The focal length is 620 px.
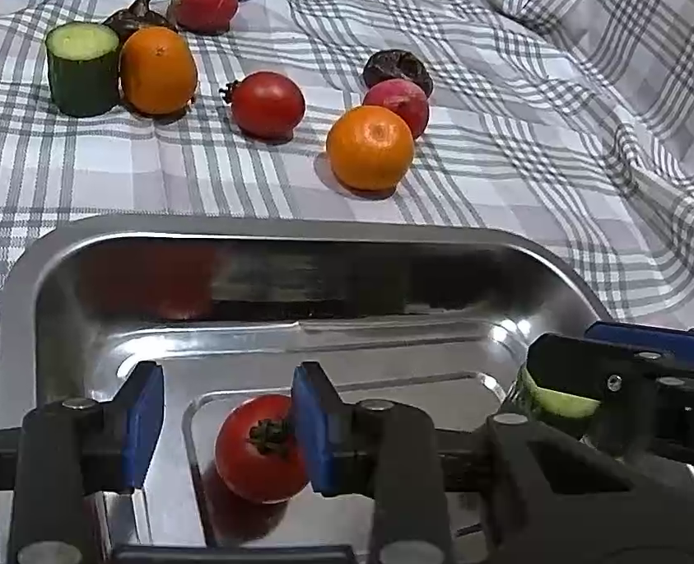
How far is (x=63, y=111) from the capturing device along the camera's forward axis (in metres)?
0.26

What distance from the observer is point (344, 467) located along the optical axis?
0.10 m

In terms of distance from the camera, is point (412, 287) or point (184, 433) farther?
point (412, 287)

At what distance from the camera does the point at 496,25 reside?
0.56 m

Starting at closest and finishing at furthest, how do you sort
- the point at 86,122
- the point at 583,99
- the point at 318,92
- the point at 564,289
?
the point at 86,122 → the point at 564,289 → the point at 318,92 → the point at 583,99

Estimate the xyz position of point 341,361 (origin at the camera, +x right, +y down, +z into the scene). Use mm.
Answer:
(-2, 31, 240)

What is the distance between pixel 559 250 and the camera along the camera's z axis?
31.1 centimetres

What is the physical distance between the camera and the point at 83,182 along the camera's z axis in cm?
23.1

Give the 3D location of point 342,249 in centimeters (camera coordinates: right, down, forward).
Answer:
(-0.2, -1.3, 24.0)

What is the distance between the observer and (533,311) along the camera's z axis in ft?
0.94

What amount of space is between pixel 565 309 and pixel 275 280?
0.14 metres

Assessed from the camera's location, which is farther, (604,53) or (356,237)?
(604,53)

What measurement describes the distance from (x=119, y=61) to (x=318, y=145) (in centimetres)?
10.7

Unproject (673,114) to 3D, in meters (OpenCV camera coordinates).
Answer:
(0.294, -0.138, 0.473)

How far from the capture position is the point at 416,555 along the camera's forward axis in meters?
0.07

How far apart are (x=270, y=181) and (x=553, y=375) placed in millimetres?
153

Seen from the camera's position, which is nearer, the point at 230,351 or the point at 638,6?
the point at 230,351

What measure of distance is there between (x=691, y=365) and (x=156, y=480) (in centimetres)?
16.4

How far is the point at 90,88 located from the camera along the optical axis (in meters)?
0.25

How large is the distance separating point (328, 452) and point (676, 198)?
32.2 cm

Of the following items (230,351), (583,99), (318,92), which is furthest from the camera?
(583,99)

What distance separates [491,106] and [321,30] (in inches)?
5.30

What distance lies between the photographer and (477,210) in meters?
0.31
